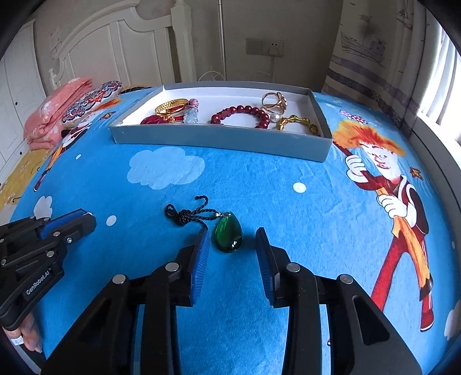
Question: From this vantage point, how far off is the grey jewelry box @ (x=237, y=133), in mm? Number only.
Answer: 176

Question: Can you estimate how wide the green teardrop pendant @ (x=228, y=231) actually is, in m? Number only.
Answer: 0.021

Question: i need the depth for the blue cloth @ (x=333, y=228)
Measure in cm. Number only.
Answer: 13.0

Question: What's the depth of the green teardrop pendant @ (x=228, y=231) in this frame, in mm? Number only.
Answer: 130

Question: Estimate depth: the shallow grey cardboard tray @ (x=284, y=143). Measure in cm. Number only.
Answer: 17.3

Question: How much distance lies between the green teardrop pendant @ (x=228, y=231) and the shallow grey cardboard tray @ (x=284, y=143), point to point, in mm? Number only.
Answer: 105

